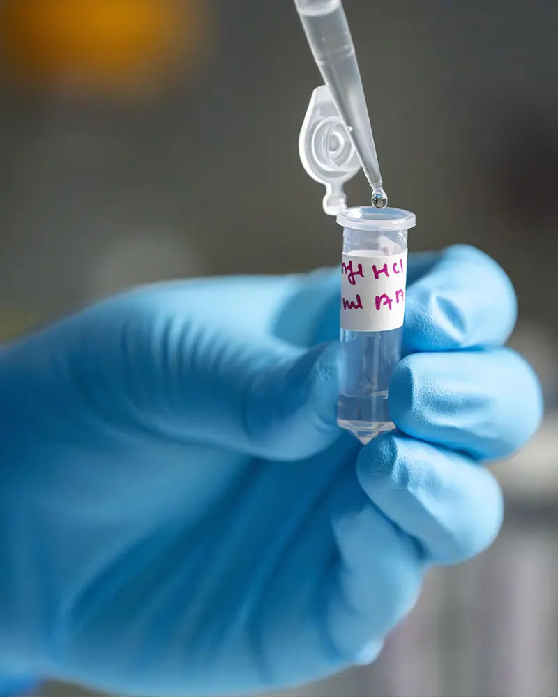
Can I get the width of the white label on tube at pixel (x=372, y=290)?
13 mm
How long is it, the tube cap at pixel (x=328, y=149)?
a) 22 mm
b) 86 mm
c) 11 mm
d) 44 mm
a)
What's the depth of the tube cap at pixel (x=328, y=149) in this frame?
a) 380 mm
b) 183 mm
b)
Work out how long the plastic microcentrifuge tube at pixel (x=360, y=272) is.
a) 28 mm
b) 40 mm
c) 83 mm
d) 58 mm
d)
